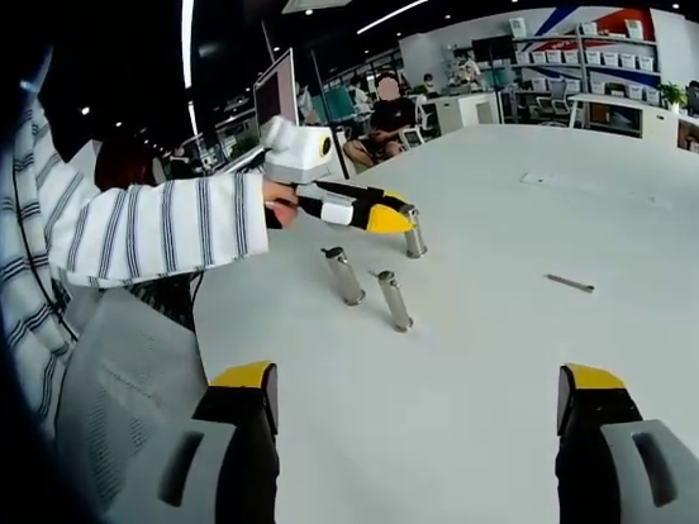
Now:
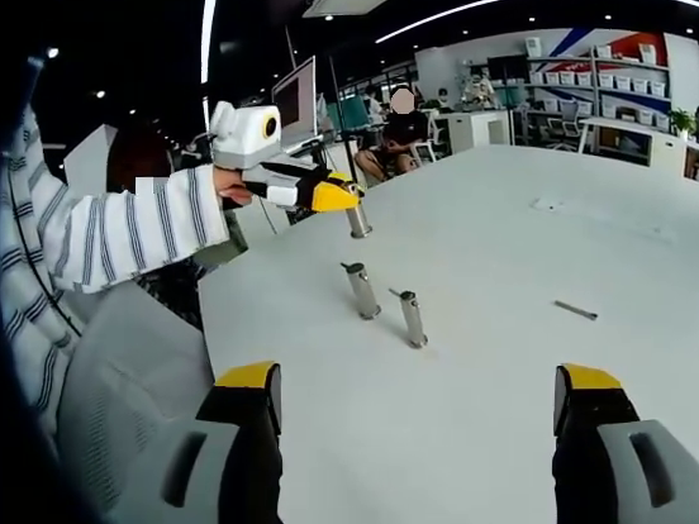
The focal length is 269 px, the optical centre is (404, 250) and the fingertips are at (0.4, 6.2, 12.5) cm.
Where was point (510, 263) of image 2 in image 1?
[499, 239]
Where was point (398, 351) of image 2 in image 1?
[384, 336]
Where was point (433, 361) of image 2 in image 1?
[420, 344]
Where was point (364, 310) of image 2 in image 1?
[347, 296]
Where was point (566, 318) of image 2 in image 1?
[560, 292]
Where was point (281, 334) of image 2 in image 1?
[268, 325]
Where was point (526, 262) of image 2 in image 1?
[514, 237]
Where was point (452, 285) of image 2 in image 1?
[437, 264]
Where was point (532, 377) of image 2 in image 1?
[525, 356]
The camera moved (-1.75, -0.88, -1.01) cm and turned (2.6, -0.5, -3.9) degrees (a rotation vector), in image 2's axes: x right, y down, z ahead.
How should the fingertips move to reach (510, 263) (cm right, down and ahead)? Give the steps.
Same point in image 1: (499, 239)
Lens distortion: small
With the camera's turn undone = (499, 239) rotated by (-2.6, 0.5, 3.9) degrees = (502, 258)
Shift in x = 502 - 510 = -8 px, too small to triangulate
Depth by eye ~ 33.7 cm
Right of the camera ~ 14.1 cm
Down from the camera ~ 1.8 cm
From the fingertips = (right, down, depth) - fingertips = (14.1, 1.8, 33.7) - (0.4, 6.2, 12.5) = (13.7, -4.4, 21.2) cm
Is that point where the fingertips would close? no
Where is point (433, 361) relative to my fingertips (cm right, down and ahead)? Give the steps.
Same point in image 1: (420, 344)
Lens distortion: too large to triangulate
Depth by eye ~ 23.2 cm
Right of the camera ~ 2.7 cm
Down from the camera ~ 10.2 cm
From the fingertips = (right, down, depth) - fingertips = (2.7, 10.2, 23.2) - (0.4, 6.2, 12.5) = (2.3, 4.0, 10.7) cm
Is that point where the fingertips would close? no
